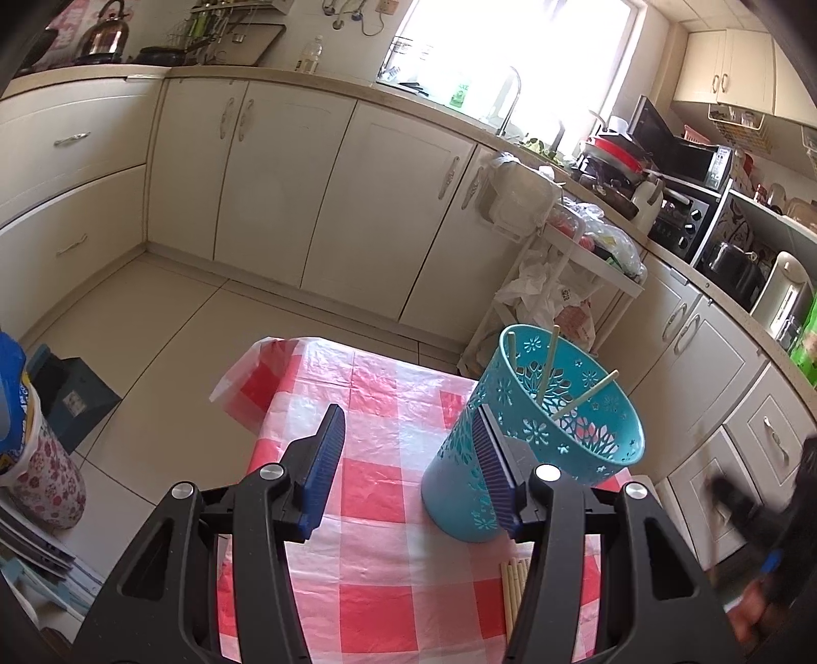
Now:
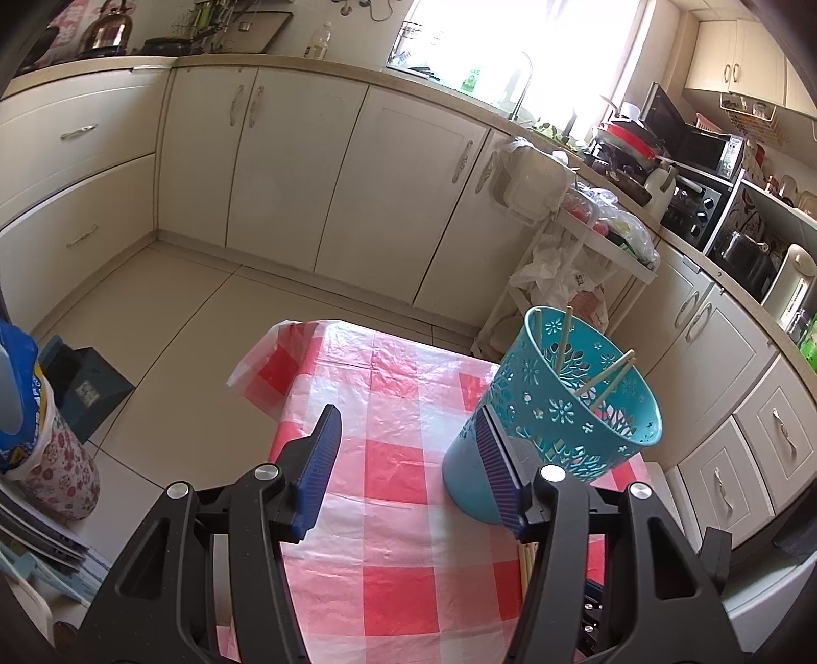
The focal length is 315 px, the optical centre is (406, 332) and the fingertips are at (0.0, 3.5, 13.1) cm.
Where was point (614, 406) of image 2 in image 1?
[596, 423]
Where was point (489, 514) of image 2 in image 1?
[470, 531]
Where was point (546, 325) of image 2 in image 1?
[524, 343]
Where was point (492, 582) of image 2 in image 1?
[472, 600]
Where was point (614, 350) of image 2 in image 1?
[595, 367]
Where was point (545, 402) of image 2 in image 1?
[519, 423]
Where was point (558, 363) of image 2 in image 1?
[540, 380]
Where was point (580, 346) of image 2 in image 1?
[560, 363]
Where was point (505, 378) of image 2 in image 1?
[480, 398]
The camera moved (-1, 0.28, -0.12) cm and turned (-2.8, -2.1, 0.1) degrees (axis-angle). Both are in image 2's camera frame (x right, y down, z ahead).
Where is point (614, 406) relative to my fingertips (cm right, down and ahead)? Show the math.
In image 1: (596, 423)
Lens distortion: too large to triangulate
Estimated depth: about 22.3 cm
Right of the camera: about 17.9 cm
Down from the camera: about 6.4 cm
From the fingertips = (right, down, depth) - fingertips = (17.9, 6.4, 22.3) - (0.0, 3.5, 13.1) = (17.9, 2.9, 9.2) cm
Between the fingers? no
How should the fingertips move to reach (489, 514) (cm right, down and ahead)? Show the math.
In image 1: (470, 531)
Lens distortion: too large to triangulate
Estimated depth: about 22.7 cm
Right of the camera: about 7.0 cm
Down from the camera: about 15.4 cm
From the fingertips = (right, down, depth) - fingertips = (7.0, 15.4, 22.7) - (0.0, 3.5, 13.1) = (7.0, 11.9, 9.6) cm
Between the fingers? no
